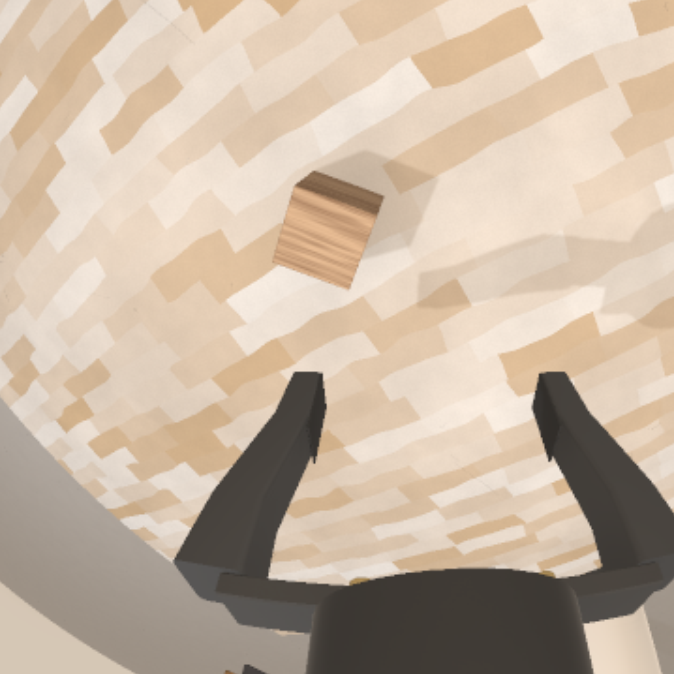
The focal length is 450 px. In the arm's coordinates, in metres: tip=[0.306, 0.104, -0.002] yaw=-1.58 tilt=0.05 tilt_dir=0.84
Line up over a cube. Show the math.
Cube: at (327, 228)
Going straight down, the gripper lands at: (430, 315)
Offset right in the picture ≈ -0.037 m
Offset up in the picture ≈ 0.050 m
Picture right, in the arm's axes = (cos(yaw), sin(yaw)) = (cos(-1.58), sin(-1.58)) = (-0.009, -1.000)
Picture up, in the arm's axes = (-sin(yaw), cos(yaw)) = (1.000, -0.009)
Move = offset right × picture right + offset up × picture up = -0.037 × (-0.009, -1.000) + 0.050 × (1.000, -0.009) = (0.050, 0.037) m
Goal = tip + move = (0.306, 0.104) + (0.050, 0.037) = (0.356, 0.141) m
Length of the move = √(0.050² + 0.037²) = 0.062 m
Lined up already (within 0.02 m)? 0.062 ≥ 0.02, so no
